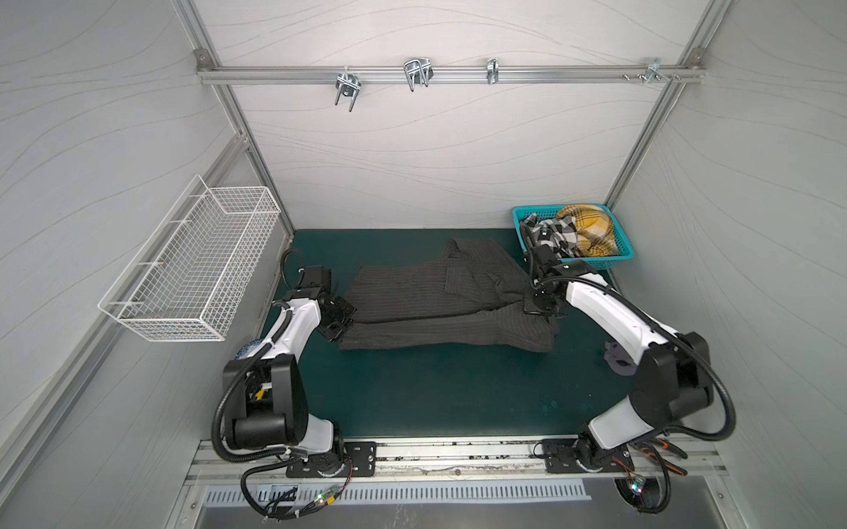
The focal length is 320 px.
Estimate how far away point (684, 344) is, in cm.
44.5
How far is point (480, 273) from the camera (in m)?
1.09
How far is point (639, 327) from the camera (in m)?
0.49
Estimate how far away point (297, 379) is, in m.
0.46
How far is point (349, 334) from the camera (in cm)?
90.8
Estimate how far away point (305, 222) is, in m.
1.24
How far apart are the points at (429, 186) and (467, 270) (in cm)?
32.4
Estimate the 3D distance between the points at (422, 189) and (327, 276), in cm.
51.2
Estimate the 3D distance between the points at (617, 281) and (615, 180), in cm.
35.6
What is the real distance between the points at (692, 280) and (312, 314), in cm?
91.5
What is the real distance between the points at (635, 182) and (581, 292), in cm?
71.8
